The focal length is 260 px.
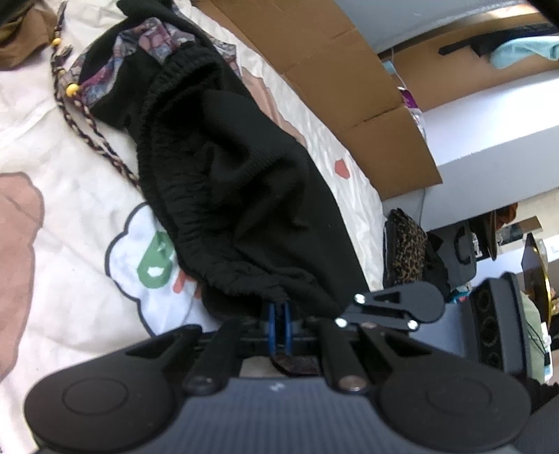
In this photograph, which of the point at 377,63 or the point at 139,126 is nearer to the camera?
the point at 139,126

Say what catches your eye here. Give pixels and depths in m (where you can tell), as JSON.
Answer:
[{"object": "white printed bedsheet", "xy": [52, 139]}, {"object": "braided beaded cord", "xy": [91, 129]}, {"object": "leopard-print bag", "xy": [405, 244], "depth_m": 0.612}, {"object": "patterned cloth", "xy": [153, 38]}, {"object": "black knit garment", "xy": [237, 157], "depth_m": 0.187}]

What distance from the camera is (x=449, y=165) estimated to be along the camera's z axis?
0.59 m

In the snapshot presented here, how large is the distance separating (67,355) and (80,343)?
14 mm

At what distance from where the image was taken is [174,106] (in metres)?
0.18

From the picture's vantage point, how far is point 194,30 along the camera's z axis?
0.543 feet

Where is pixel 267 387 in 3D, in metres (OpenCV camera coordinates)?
(-0.003, 0.036, 0.059)

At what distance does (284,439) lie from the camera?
4.2cm

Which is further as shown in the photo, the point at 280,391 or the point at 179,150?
the point at 179,150

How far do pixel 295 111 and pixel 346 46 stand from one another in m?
0.23

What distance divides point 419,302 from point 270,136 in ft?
0.63

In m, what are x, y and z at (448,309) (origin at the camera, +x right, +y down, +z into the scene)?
(0.151, 0.055, 0.190)

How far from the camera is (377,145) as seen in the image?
1.903 feet

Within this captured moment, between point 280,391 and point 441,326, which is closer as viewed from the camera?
point 280,391

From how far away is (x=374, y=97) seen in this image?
508 millimetres

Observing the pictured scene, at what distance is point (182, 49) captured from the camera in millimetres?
159

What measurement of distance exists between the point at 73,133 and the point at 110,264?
0.12 metres

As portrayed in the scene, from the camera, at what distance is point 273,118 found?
0.38 meters
